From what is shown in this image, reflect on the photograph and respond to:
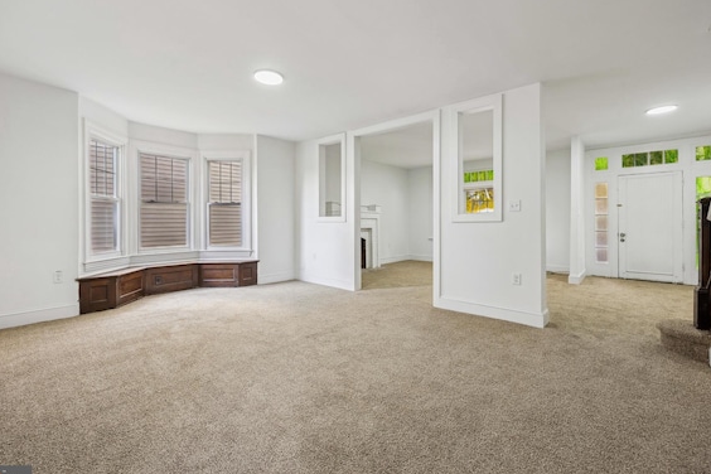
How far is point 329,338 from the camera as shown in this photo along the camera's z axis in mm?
3156

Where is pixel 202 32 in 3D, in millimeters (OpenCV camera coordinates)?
(-1157, -1546, 2500)

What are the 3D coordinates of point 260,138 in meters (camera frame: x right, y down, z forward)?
(-1.62, -1.68, 5.72)

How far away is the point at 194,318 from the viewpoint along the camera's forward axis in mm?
3774

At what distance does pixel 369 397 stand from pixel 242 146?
15.9 feet

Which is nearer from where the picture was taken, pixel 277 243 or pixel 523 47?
pixel 523 47

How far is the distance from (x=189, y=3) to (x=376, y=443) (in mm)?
2813

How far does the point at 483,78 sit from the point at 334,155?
13.7 feet

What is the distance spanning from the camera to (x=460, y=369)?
250 centimetres

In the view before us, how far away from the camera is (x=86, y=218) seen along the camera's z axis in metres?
3.95

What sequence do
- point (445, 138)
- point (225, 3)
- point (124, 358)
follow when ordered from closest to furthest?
point (225, 3), point (124, 358), point (445, 138)

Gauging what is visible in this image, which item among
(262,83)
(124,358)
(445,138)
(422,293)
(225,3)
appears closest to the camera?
(225,3)

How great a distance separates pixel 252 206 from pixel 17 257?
3018 mm

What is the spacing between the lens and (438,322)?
3669mm

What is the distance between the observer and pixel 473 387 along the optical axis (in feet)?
7.36

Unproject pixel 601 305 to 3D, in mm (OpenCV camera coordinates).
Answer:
(3095, 858, 4412)

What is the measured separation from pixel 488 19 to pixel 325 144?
369 centimetres

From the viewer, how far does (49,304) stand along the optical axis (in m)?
3.62

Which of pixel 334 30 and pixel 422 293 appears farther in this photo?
pixel 422 293

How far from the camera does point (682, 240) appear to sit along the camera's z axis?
588cm

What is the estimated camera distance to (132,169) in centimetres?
489

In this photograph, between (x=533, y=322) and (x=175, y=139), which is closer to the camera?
(x=533, y=322)

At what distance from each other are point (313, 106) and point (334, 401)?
11.2 ft
